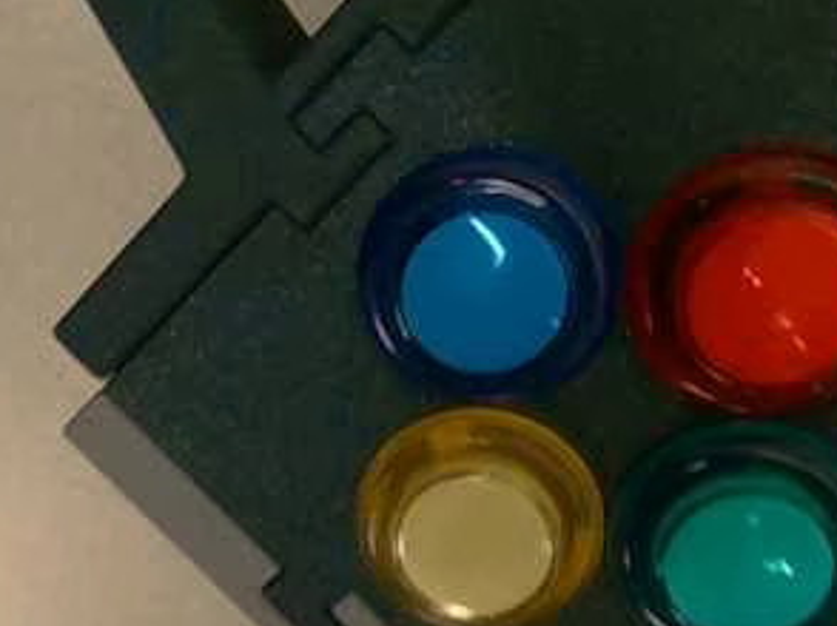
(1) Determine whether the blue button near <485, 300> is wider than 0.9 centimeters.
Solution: Yep
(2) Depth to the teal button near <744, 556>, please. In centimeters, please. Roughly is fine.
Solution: About 15 centimeters
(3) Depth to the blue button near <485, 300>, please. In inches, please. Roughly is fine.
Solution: About 6 inches
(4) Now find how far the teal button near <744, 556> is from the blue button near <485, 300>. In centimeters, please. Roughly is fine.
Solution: About 5 centimeters
